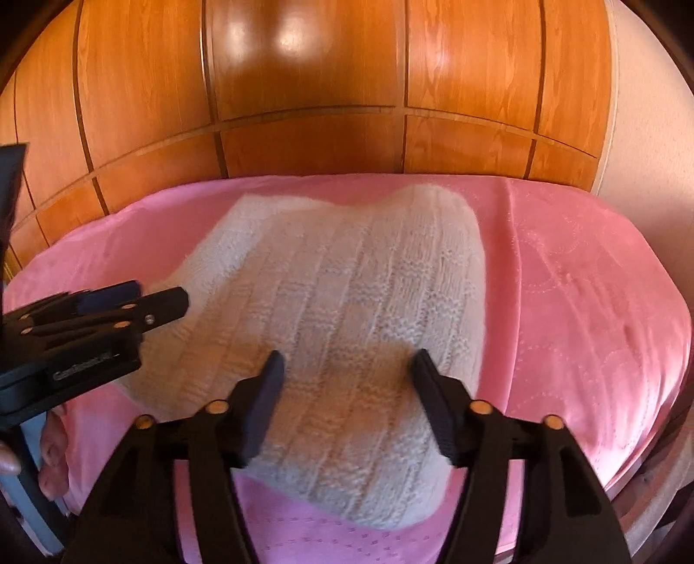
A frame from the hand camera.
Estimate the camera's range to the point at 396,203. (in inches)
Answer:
8 in
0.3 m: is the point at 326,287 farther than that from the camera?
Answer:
Nope
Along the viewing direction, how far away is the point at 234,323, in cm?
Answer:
14 cm
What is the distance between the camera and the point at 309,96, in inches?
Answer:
16 in
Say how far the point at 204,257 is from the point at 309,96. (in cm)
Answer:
43 cm
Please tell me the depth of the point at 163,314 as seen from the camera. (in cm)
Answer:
12 cm
